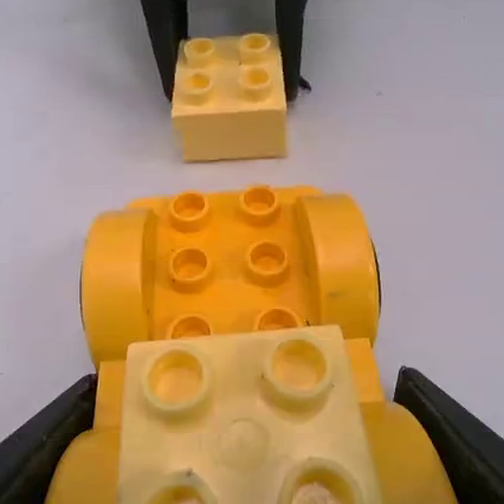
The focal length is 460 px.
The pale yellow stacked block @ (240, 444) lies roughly 4 centimeters from the fingertips.
